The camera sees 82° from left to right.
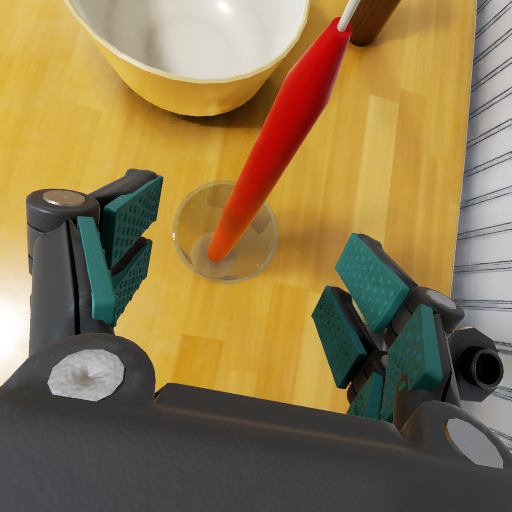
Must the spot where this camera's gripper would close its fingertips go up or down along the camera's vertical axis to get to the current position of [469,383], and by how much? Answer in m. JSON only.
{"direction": "down", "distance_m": 0.109}

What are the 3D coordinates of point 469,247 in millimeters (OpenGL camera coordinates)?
(309, 12, -423)

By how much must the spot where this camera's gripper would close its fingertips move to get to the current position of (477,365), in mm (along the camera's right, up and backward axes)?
(203, -94, -134)

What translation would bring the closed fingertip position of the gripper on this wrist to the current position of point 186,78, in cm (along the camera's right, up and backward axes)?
(-5.5, 15.4, -11.8)

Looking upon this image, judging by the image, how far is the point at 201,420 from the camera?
35 millimetres

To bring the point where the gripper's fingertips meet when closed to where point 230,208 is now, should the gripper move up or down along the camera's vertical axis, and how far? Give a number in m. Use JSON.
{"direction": "up", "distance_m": 0.028}

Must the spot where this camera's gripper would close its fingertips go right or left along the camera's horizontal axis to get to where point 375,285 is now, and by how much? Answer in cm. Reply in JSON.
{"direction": "right", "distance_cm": 4.8}

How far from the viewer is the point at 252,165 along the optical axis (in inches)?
3.86

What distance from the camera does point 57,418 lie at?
29mm

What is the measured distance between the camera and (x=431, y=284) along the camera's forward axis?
40.1cm

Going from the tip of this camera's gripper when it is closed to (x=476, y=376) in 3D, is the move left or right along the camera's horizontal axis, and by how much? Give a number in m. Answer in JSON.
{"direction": "right", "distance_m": 0.191}

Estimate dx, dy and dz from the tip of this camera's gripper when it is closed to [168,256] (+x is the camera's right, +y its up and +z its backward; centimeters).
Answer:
(-9.6, 0.3, -20.5)

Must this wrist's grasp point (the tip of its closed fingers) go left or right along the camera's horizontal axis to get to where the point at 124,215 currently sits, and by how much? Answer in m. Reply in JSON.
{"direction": "left", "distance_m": 0.035}

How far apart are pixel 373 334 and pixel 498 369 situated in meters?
0.112

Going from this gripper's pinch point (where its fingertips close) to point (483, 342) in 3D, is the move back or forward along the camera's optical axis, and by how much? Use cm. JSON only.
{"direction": "forward", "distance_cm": 14.1}

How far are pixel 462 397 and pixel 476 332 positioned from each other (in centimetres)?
6.0

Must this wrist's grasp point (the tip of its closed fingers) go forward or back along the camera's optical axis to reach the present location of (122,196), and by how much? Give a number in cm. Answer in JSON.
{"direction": "back", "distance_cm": 4.0}

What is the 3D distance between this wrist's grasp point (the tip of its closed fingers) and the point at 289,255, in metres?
0.240

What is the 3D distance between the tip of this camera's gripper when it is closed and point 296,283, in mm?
241

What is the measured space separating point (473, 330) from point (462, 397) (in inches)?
2.38
